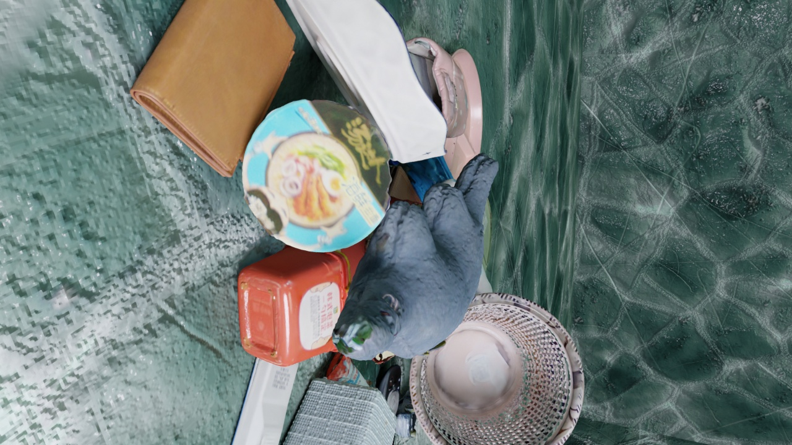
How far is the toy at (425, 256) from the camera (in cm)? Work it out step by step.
Edges: (481, 153), (391, 353)
Real size: about 19.1 cm
Size in the image = sqrt((481 - 391)^2 + (353 - 153)^2) = 219 px
Focal length: about 570 px
Depth = focal length * real size / size in the image = 570 * 19.1 / 219 = 49.7 cm
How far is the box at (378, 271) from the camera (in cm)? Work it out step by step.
Edges: (415, 204), (355, 359)
Real size: about 18.0 cm
Size in the image = sqrt((415 - 355)^2 + (359 - 204)^2) = 166 px
Depth = focal length * real size / size in the image = 570 * 18.0 / 166 = 61.8 cm
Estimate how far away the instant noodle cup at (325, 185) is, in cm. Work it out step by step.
Edges: (316, 100), (316, 252)
Real size: about 12.4 cm
Size in the image = 252 - 100 = 152 px
Depth = focal length * real size / size in the image = 570 * 12.4 / 152 = 46.5 cm
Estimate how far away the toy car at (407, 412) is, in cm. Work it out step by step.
Edges: (406, 391), (406, 438)
Real size: about 6.7 cm
Size in the image = 438 - 391 = 47 px
Depth = focal length * real size / size in the image = 570 * 6.7 / 47 = 81.3 cm
